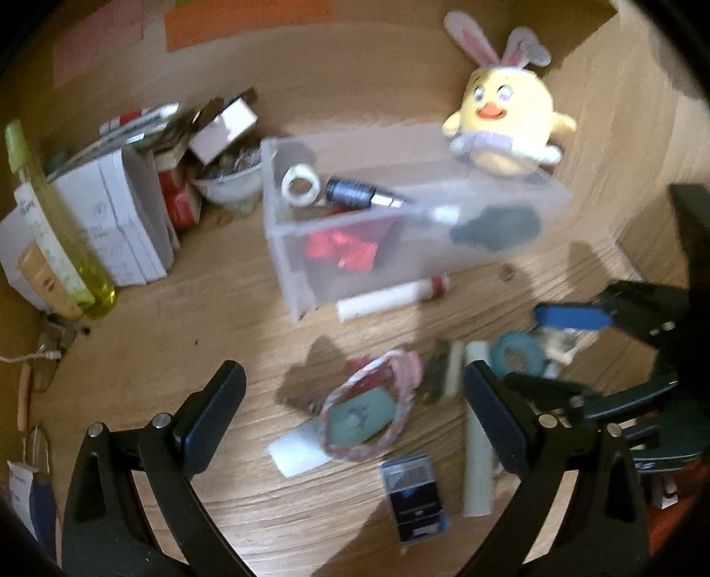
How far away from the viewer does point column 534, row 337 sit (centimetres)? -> 16.1 centimetres
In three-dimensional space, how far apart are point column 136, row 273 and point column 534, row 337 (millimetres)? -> 346 millimetres
